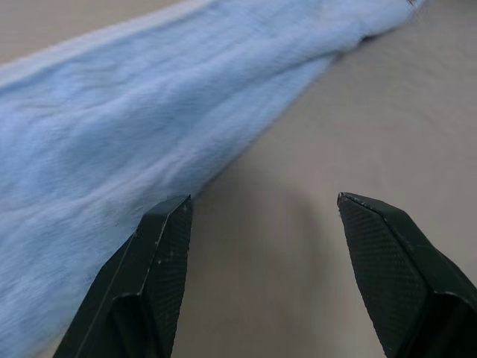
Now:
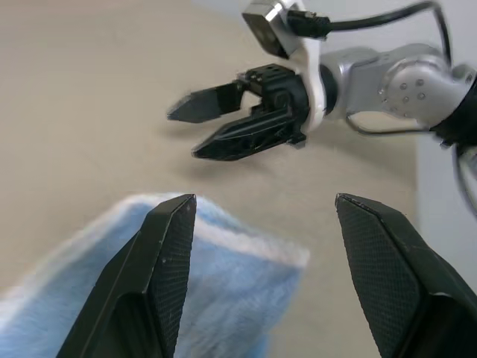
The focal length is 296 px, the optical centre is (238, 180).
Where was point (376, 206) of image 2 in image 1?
on the gripper
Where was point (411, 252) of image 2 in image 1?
on the gripper
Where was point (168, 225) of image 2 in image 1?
on the gripper
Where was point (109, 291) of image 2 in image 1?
on the gripper
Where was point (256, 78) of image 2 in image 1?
out of view
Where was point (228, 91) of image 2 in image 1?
out of view
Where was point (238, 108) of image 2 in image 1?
out of view
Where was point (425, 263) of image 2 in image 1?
on the gripper
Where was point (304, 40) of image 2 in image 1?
out of view
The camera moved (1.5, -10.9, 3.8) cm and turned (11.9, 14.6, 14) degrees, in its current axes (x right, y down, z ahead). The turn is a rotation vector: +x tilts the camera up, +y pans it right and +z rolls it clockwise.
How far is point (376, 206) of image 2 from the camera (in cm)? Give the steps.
Match in image 1: it moves with the camera, so can't triangulate
Depth by eye ≈ 8.3 cm
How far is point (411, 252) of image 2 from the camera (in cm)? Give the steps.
Match in image 1: it moves with the camera, so can't triangulate
Depth by eye ≈ 6.5 cm
